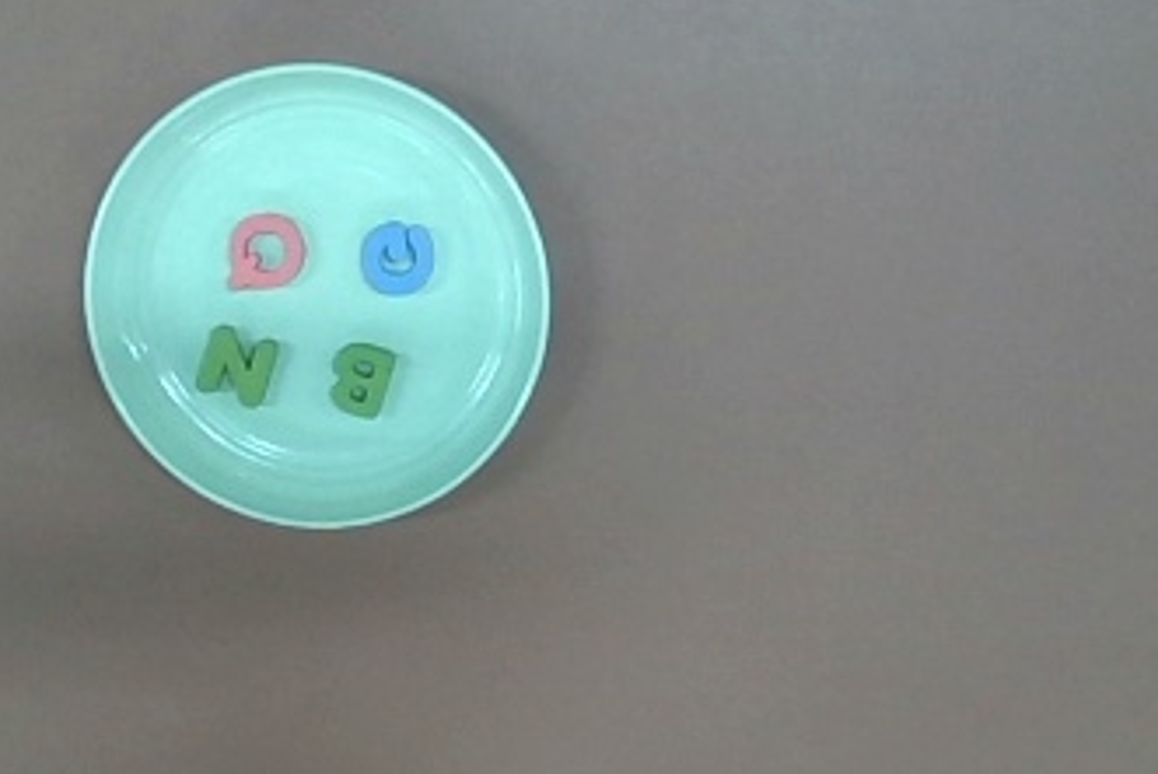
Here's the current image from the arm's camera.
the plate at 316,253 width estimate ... 19.7 centimeters.
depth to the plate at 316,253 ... 59.3 centimeters.
